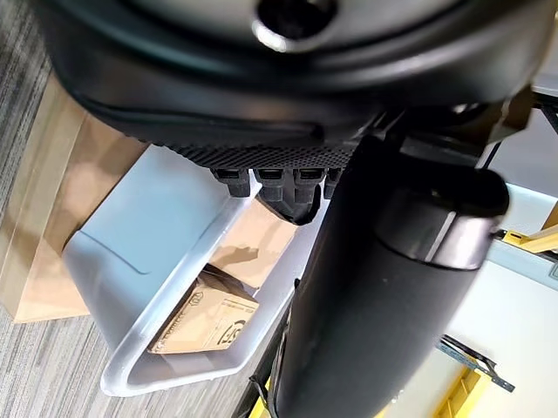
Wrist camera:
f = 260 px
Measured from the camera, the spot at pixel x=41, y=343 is 696 millimetres away.
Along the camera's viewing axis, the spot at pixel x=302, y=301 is 73 millimetres out.
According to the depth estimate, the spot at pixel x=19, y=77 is 490 millimetres from the camera.
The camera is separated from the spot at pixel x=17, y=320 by 490 millimetres.
